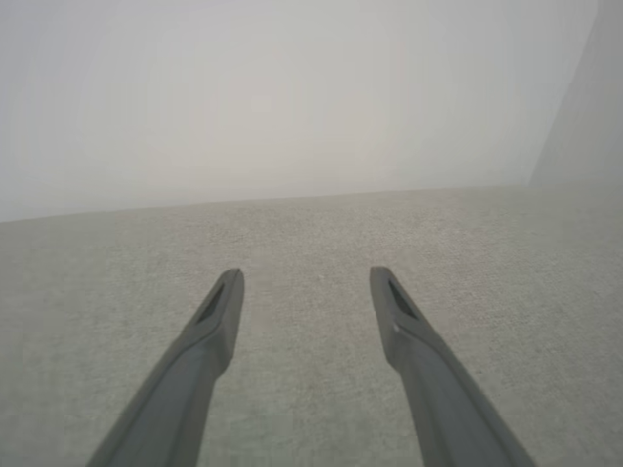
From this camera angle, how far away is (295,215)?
0.343 metres

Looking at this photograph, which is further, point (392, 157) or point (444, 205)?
point (392, 157)

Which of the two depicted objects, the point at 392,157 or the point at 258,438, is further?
the point at 392,157

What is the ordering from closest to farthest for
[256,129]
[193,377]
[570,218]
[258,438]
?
[193,377], [258,438], [570,218], [256,129]

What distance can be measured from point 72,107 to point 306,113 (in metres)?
0.325

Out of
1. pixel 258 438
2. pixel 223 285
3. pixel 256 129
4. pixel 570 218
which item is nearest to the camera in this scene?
pixel 223 285

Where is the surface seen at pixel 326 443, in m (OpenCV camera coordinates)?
(0.007, 0.101, 0.155)

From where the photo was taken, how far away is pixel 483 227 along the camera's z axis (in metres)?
0.316

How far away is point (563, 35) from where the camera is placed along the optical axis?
0.521 metres

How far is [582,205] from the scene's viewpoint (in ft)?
1.235

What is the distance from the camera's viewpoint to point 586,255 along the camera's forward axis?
27.7 centimetres

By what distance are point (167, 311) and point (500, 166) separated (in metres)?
0.668

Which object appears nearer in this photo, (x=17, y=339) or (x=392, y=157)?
(x=17, y=339)

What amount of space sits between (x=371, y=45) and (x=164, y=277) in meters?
0.426

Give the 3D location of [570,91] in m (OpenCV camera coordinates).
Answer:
(0.547, -0.299, 0.642)

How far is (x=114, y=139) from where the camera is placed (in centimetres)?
44.9

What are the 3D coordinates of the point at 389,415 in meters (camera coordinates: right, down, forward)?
(0.040, 0.094, 0.165)

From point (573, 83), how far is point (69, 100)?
2.972ft

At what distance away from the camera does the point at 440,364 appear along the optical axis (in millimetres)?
70

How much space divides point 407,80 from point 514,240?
12.94 inches

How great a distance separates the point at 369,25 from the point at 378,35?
0.067ft

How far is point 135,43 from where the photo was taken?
39.4 cm

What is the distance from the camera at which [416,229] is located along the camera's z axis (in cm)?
31.3
